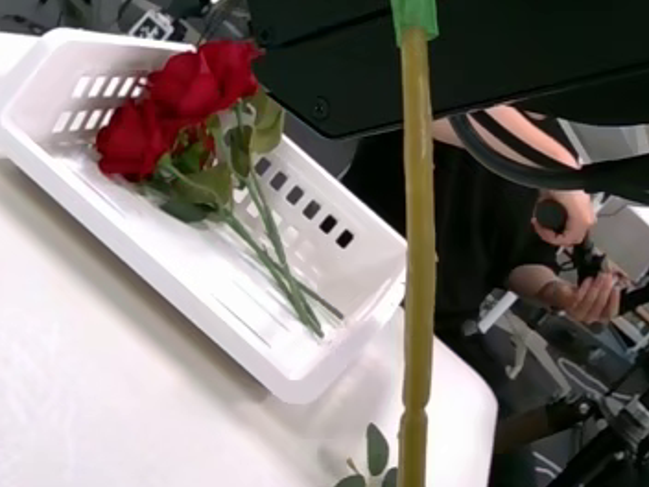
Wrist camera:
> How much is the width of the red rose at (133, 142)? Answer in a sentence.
A gripper closing on the red rose at (133, 142) needs an opening of about 0.077 m.
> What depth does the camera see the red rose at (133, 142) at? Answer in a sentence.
Relative to the camera, the red rose at (133, 142) sits at a depth of 0.673 m.
